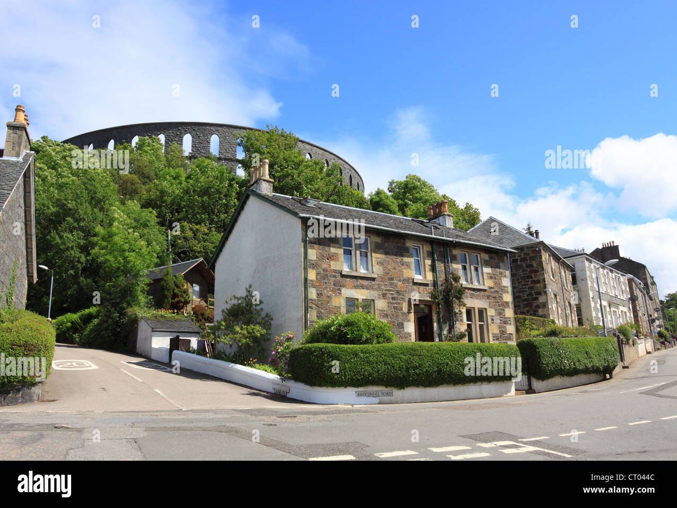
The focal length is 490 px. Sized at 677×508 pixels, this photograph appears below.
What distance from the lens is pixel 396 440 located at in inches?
314

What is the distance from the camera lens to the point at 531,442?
26.8 feet

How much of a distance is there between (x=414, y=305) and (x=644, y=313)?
51.8 metres

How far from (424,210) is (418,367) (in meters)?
33.7

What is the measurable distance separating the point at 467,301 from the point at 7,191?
18940mm

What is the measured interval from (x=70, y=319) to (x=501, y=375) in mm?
31882

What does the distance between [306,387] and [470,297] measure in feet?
36.2

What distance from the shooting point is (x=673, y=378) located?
21620 millimetres

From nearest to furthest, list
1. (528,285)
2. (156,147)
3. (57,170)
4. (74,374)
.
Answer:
(74,374) → (528,285) → (57,170) → (156,147)

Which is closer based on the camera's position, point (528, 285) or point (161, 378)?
point (161, 378)

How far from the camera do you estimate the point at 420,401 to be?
16.4m

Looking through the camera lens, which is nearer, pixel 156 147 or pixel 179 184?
pixel 179 184

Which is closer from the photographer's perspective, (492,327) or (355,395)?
(355,395)

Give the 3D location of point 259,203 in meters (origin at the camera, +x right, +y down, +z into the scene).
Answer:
(-3.61, -2.29, 22.19)

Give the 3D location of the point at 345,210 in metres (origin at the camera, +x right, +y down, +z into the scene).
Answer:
(0.34, -2.11, 23.74)

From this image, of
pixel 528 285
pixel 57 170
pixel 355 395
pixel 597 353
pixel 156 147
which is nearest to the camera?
pixel 355 395

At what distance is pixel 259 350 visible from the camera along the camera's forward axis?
19.8 meters

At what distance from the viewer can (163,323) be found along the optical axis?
2945 centimetres

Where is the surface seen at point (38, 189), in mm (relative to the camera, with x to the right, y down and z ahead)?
(-28217, -6068, 45612)

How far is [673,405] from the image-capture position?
13436 millimetres

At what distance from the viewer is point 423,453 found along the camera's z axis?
22.8 ft

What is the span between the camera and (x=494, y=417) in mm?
11456
